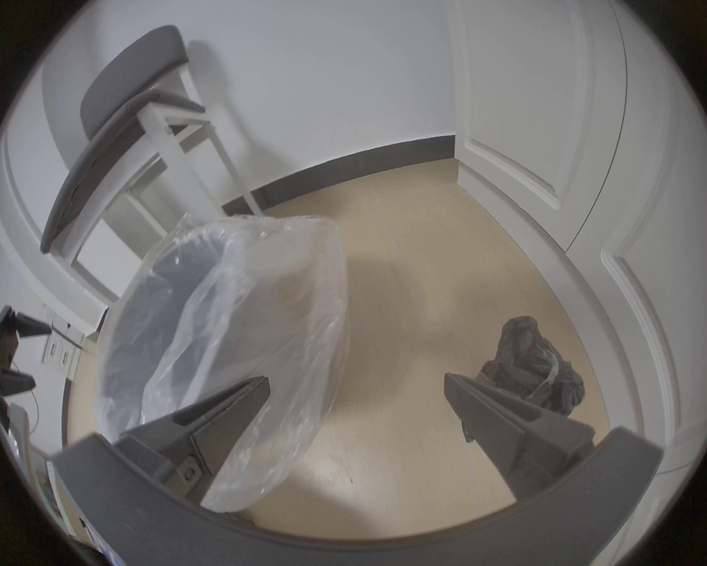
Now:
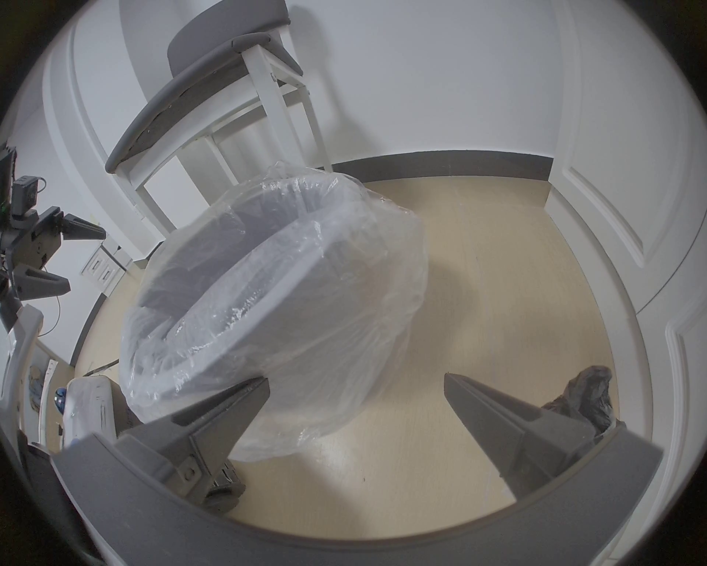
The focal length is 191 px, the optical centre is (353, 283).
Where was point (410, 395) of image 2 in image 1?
[366, 391]
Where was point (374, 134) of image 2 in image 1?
[284, 153]
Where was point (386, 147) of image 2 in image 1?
[298, 163]
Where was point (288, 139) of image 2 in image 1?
[191, 186]
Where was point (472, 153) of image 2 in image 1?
[380, 150]
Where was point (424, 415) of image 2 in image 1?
[385, 406]
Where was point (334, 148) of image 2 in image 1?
[250, 175]
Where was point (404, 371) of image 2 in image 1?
[355, 371]
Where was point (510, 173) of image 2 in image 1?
[421, 158]
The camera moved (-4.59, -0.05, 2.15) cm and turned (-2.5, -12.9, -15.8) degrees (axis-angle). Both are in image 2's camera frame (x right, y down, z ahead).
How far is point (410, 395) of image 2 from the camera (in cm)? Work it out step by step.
In image 1: (366, 391)
Lens distortion: too large to triangulate
Estimated depth ≈ 24.3 cm
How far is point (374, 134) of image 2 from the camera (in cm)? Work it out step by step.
In image 1: (284, 153)
Lens distortion: too large to triangulate
Estimated depth ≈ 54.1 cm
